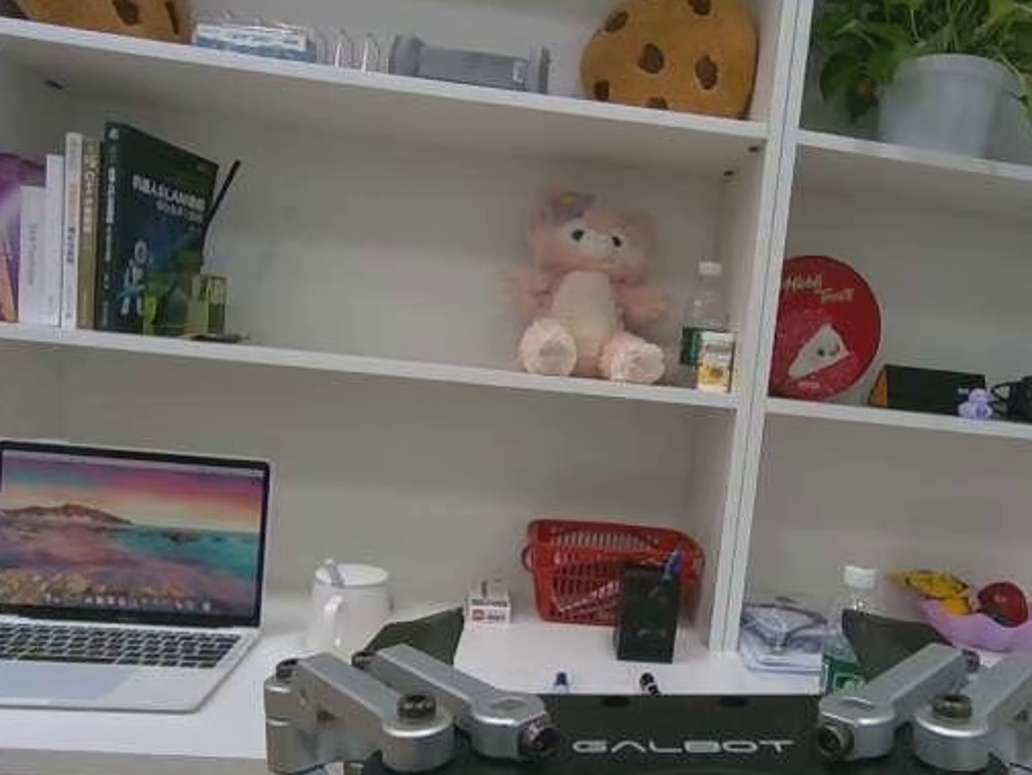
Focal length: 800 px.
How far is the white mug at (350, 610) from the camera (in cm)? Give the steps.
Physical span ≈ 8.7 cm
Edges: (312, 606), (389, 615)
Span in pixels = √((389 - 312)² + (615 - 606)²) = 78 px
Depth = focal length × physical span / span in pixels = 800 × 8.7 / 78 = 89.2 cm
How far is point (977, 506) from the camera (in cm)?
136.9
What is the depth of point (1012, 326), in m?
1.339
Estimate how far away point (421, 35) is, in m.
1.182
